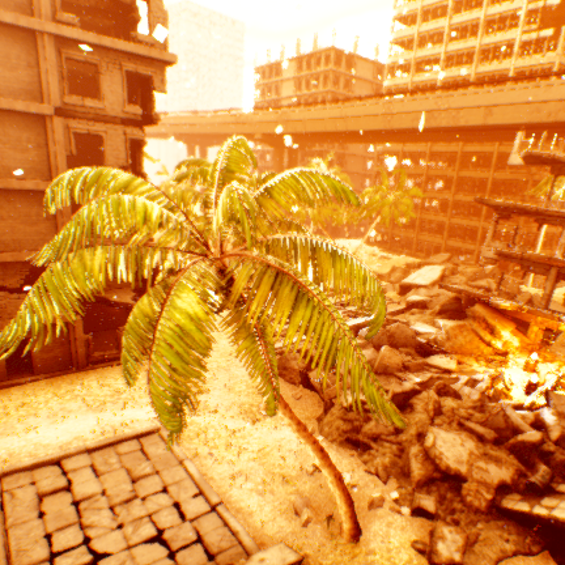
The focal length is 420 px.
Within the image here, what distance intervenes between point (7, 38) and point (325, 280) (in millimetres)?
17615

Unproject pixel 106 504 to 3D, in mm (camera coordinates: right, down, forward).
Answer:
(-5341, 6855, 12872)

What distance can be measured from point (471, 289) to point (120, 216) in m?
25.5

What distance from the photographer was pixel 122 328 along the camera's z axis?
2351cm

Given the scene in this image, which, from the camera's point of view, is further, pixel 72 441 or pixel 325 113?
pixel 325 113

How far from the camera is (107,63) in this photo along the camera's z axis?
67.7ft

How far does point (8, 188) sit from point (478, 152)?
50.5 m

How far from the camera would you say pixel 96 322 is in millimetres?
29420

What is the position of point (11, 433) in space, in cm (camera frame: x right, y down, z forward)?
(-1075, 613, 1737)

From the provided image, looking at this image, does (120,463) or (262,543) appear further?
(120,463)

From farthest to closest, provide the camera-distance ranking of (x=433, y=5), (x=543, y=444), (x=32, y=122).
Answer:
(x=433, y=5) → (x=32, y=122) → (x=543, y=444)

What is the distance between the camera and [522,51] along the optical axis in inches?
2053

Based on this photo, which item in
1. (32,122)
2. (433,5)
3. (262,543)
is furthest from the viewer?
(433,5)

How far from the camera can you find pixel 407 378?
20.5 metres

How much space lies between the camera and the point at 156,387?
6.97m

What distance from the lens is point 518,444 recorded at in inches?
555

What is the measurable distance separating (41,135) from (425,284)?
28.0 metres

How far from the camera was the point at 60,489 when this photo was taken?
13.4 meters

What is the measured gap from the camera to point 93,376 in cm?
2212

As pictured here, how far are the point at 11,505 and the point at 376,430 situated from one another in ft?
40.1

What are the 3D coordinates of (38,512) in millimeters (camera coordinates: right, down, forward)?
(-7104, 6801, 12493)

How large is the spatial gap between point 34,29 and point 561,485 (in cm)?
2608

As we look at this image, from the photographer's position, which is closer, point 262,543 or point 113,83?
point 262,543
